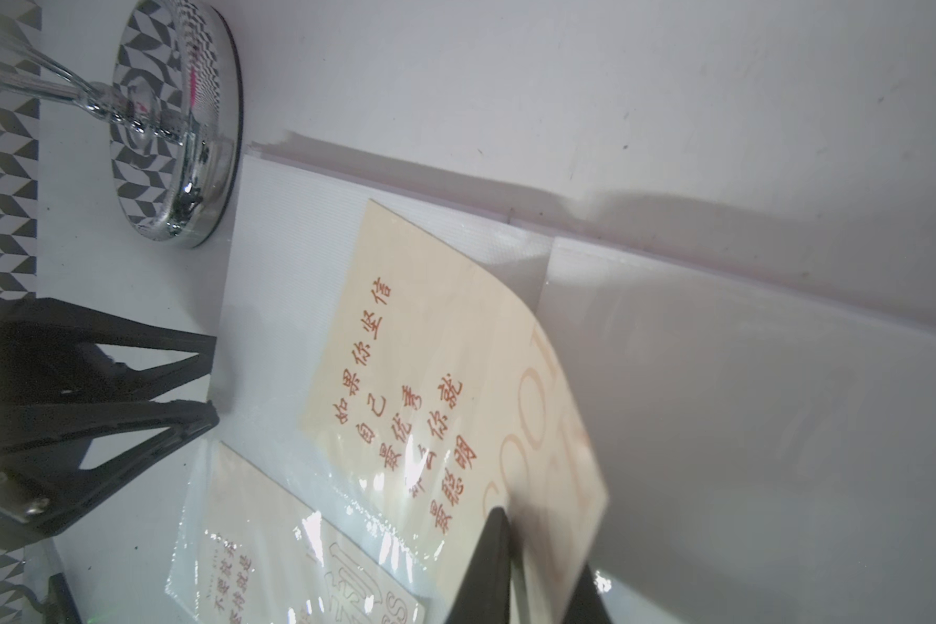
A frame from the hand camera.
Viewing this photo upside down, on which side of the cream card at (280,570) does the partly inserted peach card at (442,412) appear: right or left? Left
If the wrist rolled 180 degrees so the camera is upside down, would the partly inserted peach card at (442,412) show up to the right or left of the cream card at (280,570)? Left
